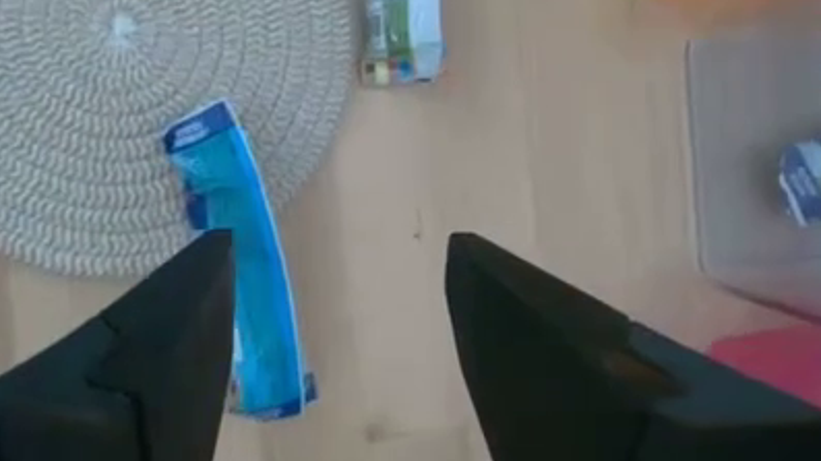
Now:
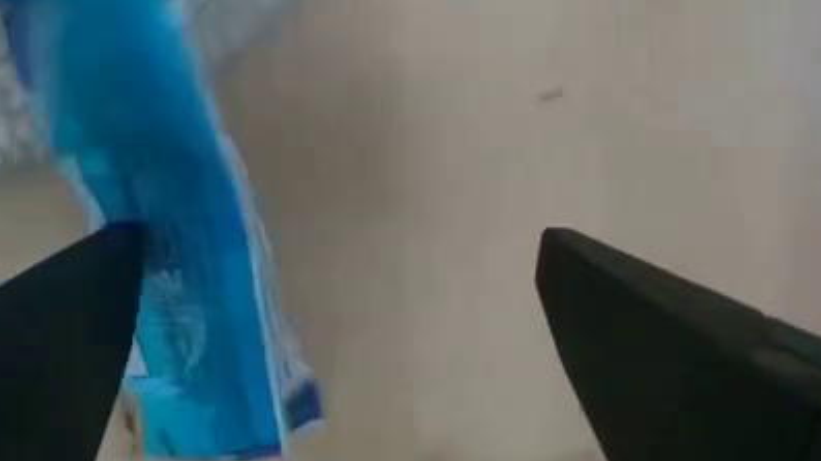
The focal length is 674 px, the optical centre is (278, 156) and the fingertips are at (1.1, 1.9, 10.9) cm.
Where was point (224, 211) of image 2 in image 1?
[278, 277]
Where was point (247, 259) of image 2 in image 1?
[288, 302]
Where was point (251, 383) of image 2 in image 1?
[289, 364]
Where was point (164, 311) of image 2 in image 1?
[248, 323]
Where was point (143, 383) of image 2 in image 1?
[241, 364]
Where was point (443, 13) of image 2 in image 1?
[364, 198]
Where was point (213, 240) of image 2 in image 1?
[270, 290]
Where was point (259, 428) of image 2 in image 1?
[293, 390]
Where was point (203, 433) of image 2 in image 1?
[267, 390]
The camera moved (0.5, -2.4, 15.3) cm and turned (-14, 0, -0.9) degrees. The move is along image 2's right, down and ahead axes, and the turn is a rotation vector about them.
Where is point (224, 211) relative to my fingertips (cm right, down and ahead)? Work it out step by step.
In image 1: (278, 277)
Lens distortion: small
With the camera's turn undone = (278, 277) rotated by (14, 0, 0.9) degrees = (277, 111)
Parallax in y = 111 − 211 = -100 px
Pixels from centre = 111 − 156 = -45 px
Depth = (focal length × move down − pixels from centre × move ahead) / parallax = (674 × (-2.4) − (-45) × 15.3) / (-100) = (-1617.6 − (-688.5)) / (-100) = -929.1 / (-100) = 9.3 cm
Right of the camera = (x − centre x) × depth / focal length = (224 − 278) × 9.3 / 674 = -0.7 cm
Down from the camera = (y − centre y) × depth / focal length = (211 − 156) × 9.3 / 674 = 0.8 cm
From the fingertips = (right, down, depth) − fingertips = (-0.7, 0.8, 9.3) − (1.1, 1.9, 10.9) = (-1.8, -1.1, -1.6) cm
Between the fingers? maybe
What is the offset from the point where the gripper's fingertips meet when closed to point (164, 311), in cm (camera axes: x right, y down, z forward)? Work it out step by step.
In image 1: (248, 323)
Lens distortion: small
With the camera's turn undone = (248, 323) rotated by (14, 0, 0.9) degrees = (248, 155)
Parallax in y = 155 − 311 = -156 px
Pixels from centre = 155 − 156 = -1 px
Depth = (focal length × move down − pixels from centre × move ahead) / parallax = (674 × (-2.4) − (-1) × 15.3) / (-156) = (-1617.6 − (-15.3)) / (-156) = -1602.3 / (-156) = 10.3 cm
Right of the camera = (x − centre x) × depth / focal length = (164 − 278) × 10.3 / 674 = -1.7 cm
Down from the camera = (y − centre y) × depth / focal length = (311 − 156) × 10.3 / 674 = 2.4 cm
From the fingertips = (right, down, depth) − fingertips = (-1.7, 2.4, 10.3) − (1.1, 1.9, 10.9) = (-2.8, 0.5, -0.6) cm
Between the fingers? maybe
